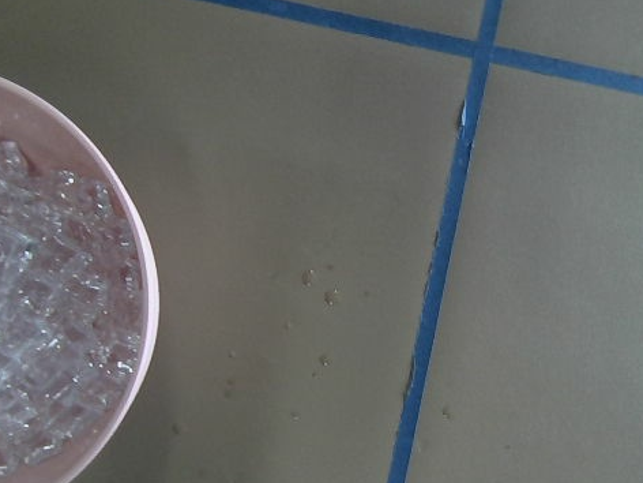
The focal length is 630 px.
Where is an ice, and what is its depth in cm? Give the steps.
Pixel: (33, 283)
Edges: (31, 173), (31, 464)
Apparent span = 464 - 173 = 291 px
Real span ≈ 14.8 cm
Distance from the camera = focal length · real span / apparent span = 630 · 14.8 / 291 = 32.0 cm
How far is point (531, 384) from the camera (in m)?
0.37
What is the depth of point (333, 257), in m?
0.36
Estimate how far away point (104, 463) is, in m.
0.36
